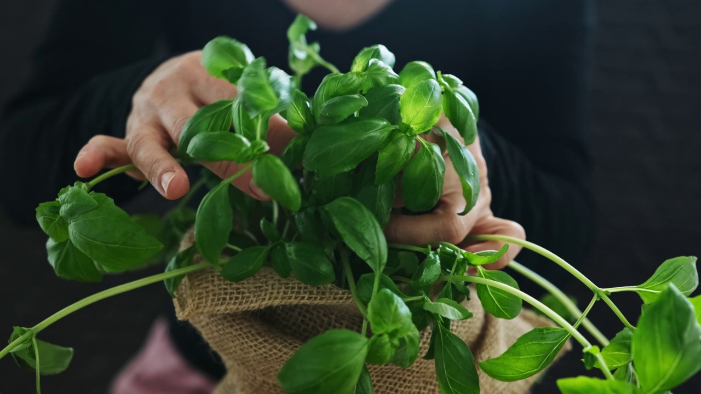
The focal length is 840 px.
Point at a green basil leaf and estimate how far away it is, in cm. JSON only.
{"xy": [111, 237], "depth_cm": 40.4}
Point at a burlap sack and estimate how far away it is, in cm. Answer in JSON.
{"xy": [308, 313], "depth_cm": 49.3}
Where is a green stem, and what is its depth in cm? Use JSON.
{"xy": [538, 307], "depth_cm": 40.7}
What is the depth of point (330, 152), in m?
0.39
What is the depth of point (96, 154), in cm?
47.0
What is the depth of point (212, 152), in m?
0.37
